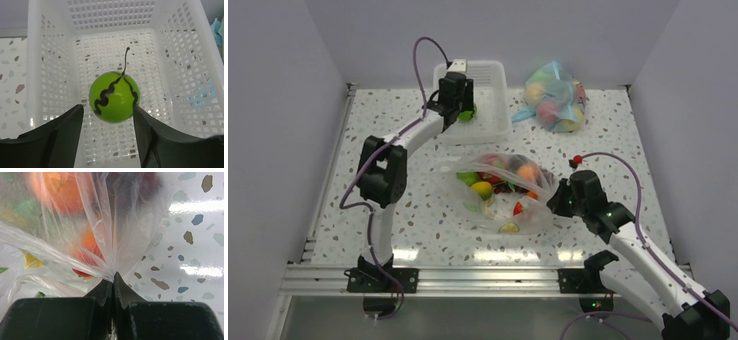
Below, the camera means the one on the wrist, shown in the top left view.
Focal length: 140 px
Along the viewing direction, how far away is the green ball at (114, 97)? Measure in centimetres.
18.2

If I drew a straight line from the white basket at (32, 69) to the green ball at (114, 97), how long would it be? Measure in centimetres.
11.4

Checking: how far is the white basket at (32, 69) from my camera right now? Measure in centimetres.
18.5

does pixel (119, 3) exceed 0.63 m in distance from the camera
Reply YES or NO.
NO

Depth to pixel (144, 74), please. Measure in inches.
11.4

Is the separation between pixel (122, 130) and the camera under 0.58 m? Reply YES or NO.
YES

